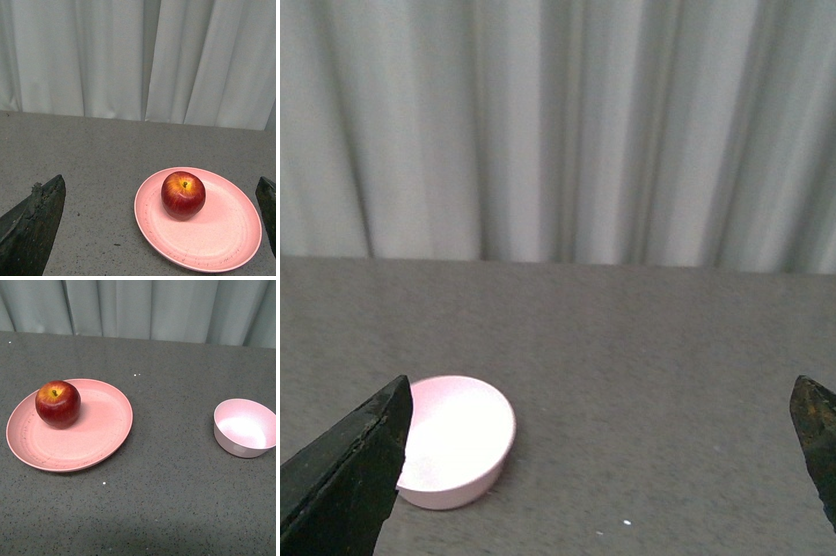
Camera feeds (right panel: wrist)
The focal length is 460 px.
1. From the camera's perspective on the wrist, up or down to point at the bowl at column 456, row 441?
Head down to aim at the bowl at column 456, row 441.
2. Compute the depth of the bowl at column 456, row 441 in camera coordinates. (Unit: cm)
It's 42.8 cm away.
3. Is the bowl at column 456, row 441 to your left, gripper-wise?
yes
